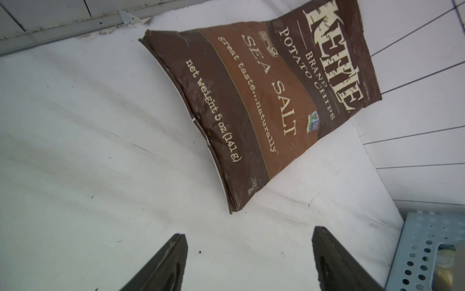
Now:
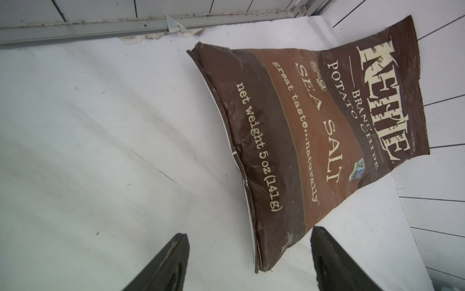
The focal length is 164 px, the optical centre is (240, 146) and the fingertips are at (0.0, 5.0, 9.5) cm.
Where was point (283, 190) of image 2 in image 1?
[240, 143]
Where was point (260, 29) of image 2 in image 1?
[208, 8]
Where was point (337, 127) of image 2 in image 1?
[286, 87]
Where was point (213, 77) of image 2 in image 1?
[165, 59]
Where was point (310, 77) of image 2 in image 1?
[258, 46]
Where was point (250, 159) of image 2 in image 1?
[208, 123]
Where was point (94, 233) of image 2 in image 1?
[89, 197]
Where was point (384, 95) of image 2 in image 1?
[334, 52]
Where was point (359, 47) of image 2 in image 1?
[305, 11]
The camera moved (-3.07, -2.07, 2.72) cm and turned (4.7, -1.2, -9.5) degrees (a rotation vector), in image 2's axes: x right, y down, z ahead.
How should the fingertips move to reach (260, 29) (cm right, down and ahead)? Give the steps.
Same point in image 1: (208, 8)
Lens distortion: small
Without the rotation = (208, 8) rotated by (-4.7, 1.2, 9.5) degrees = (234, 27)
Disparity in x = 234 - 260 = -26 px
Pixels from centre = 234 - 240 = -6 px
Depth = (focal length * move right - pixels from centre * move ahead) / disparity = (164 * (-3.07) - (-6) * 2.72) / (-26) = (-503.48 - (-16.32)) / (-26) = -487.16 / (-26) = 18.7 cm
Right of the camera: about 2.2 cm
Down from the camera: about -12.5 cm
Offset = (right, down, depth) - fingertips = (2.2, -12.5, 18.7) - (0.0, 5.0, 9.5) = (2.2, -17.5, 9.2) cm
Between the fingers? no
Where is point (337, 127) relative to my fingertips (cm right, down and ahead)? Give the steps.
Same point in image 1: (286, 87)
Lens distortion: small
Without the rotation = (286, 87) rotated by (-4.7, 1.2, 9.5) degrees = (296, 110)
Disparity in x = 296 - 337 = -41 px
Pixels from centre = 296 - 240 = 56 px
Depth = (focal length * move right - pixels from centre * move ahead) / disparity = (164 * (-3.07) - 56 * 2.72) / (-41) = (-503.48 - 152.32) / (-41) = -655.8 / (-41) = 16.0 cm
Right of the camera: about 9.4 cm
Down from the camera: about -1.7 cm
Offset = (right, down, depth) - fingertips = (9.4, -1.7, 16.0) - (0.0, 5.0, 9.5) = (9.4, -6.7, 6.5) cm
Between the fingers? no
